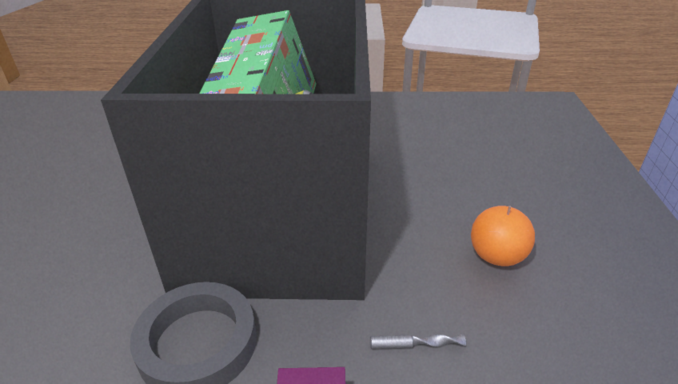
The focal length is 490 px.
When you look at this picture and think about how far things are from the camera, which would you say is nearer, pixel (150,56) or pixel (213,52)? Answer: It looks like pixel (150,56) is nearer.
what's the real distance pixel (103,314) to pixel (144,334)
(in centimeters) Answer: 7.7 cm
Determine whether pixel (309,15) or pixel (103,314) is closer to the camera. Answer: That's pixel (103,314).
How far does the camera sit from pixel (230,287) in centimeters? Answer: The depth is 47.2 cm.
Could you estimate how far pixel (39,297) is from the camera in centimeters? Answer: That's 49.6 cm.
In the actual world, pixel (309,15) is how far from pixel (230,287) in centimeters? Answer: About 34.5 cm.
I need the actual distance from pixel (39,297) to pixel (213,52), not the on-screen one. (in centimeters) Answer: That's roughly 34.0 cm.
